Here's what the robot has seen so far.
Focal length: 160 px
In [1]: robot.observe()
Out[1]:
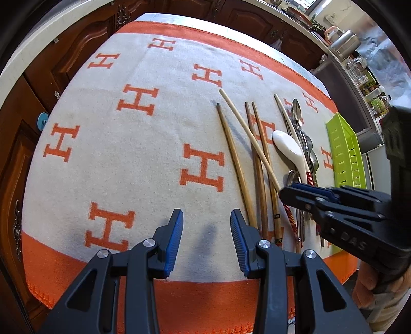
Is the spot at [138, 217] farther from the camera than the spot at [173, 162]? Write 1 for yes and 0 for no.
0
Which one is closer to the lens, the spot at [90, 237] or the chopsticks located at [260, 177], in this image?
spot at [90, 237]
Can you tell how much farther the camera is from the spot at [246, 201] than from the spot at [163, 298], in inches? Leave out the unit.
1.9
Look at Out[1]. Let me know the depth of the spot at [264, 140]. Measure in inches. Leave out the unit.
7.8
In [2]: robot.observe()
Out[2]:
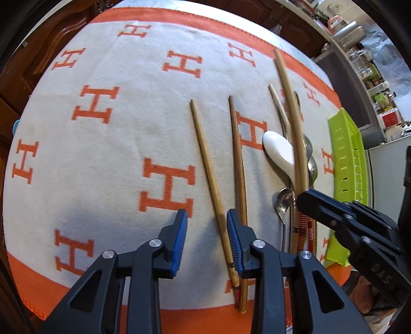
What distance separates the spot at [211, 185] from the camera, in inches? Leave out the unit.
5.5
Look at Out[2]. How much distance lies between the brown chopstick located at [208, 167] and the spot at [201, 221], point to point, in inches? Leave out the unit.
1.9
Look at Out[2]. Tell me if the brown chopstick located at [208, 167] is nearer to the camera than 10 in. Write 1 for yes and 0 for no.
1
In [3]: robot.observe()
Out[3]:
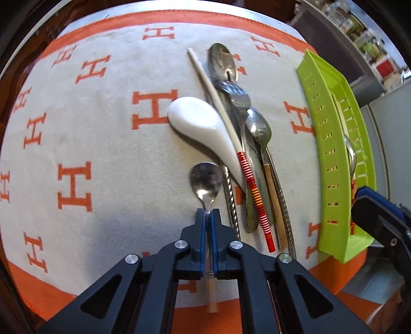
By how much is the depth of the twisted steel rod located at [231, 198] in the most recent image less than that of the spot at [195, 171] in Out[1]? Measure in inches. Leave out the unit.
1.4
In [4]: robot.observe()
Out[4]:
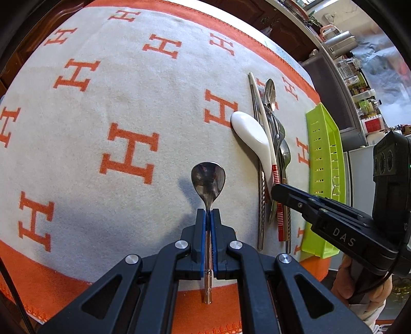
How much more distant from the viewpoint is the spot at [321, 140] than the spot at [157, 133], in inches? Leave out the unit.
3.8
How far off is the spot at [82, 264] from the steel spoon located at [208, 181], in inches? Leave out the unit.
5.1
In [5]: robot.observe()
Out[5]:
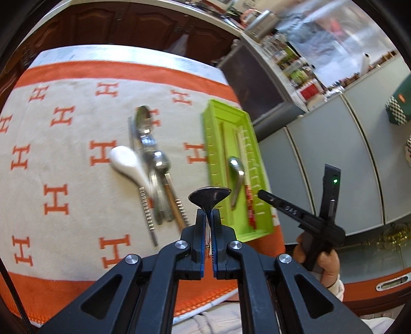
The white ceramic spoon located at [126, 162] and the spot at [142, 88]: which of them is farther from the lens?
spot at [142, 88]
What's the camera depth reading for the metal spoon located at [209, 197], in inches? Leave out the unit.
4.1
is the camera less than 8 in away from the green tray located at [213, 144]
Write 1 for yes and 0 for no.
0
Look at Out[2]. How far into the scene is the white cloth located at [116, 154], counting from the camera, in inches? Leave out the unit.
4.7
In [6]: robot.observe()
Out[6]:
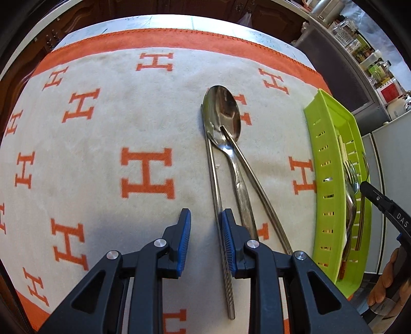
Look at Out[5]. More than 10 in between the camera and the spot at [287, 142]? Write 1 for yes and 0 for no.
1
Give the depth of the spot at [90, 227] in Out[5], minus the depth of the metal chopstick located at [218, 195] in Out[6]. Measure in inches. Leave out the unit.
1.2
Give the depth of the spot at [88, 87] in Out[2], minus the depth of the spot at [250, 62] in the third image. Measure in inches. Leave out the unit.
-1.9
